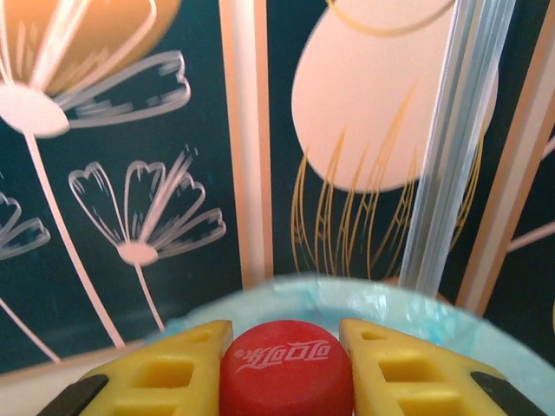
Can you tell me the distance from the gripper's fingers to the red cap at column 286, row 381?
Answer: 0.022 metres
